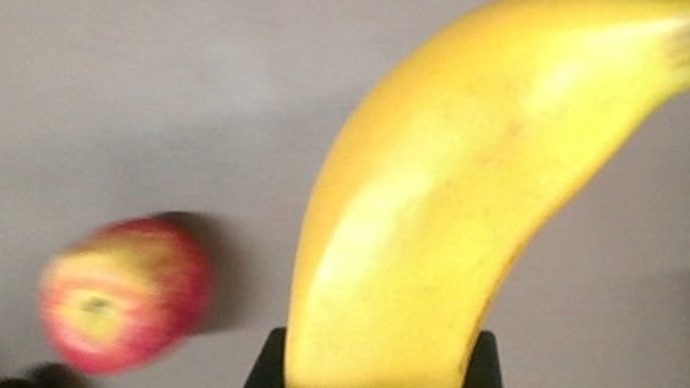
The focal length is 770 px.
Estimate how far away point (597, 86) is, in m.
0.127
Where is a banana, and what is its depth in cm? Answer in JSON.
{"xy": [462, 199], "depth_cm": 12.7}
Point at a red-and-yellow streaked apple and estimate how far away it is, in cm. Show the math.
Position in the image: (126, 293)
Edge pixels: (92, 236), (162, 352)
Size in the image = √((162 - 92)² + (352 - 236)²) = 135 px
Physical size ≈ 6.5 cm
Distance from the camera = focal length × physical size / size in the image = 770 × 6.5 / 135 = 37.1 cm
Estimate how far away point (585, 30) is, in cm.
12.9
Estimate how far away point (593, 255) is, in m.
0.374
